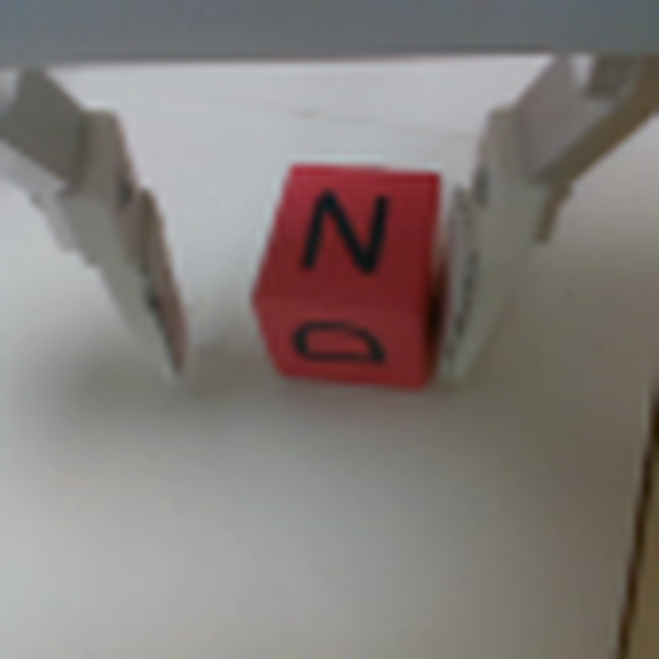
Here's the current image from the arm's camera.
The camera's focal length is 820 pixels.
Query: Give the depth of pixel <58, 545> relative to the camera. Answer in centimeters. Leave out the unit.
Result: 17.5
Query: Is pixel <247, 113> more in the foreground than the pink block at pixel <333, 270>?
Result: no
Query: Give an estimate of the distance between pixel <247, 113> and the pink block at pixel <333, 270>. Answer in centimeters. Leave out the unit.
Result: 9.7
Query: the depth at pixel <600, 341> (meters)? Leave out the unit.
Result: 0.185
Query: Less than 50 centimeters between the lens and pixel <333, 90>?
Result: yes
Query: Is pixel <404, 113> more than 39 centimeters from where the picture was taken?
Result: no
